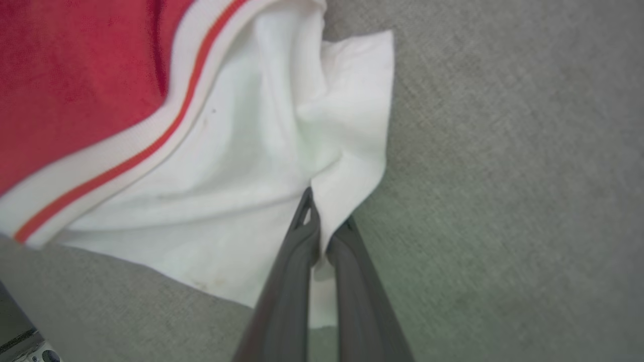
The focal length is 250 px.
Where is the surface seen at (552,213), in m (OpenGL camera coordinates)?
(0.098, -0.015, -0.100)

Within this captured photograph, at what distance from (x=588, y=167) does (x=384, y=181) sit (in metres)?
0.092

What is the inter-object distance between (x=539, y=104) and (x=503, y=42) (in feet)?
0.096

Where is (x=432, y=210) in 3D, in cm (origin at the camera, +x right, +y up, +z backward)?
(4.5, -1.3, -9.7)

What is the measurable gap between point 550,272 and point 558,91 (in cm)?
7.7

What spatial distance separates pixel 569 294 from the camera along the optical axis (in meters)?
0.103

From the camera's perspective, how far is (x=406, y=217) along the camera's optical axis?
9.7cm

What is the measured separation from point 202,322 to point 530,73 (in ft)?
0.562

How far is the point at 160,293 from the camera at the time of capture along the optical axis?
10.3 cm

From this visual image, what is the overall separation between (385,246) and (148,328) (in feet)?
0.348

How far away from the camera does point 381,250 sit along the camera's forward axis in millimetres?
97

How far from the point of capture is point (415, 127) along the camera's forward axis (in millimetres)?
94

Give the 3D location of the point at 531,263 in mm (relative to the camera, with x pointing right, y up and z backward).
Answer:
(90, -36, -100)

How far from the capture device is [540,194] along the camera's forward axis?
0.324 feet

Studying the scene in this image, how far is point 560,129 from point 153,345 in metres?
0.195

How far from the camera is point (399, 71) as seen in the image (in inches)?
3.66

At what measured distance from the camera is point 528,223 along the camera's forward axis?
0.099m

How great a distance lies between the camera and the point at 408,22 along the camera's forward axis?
0.303 feet
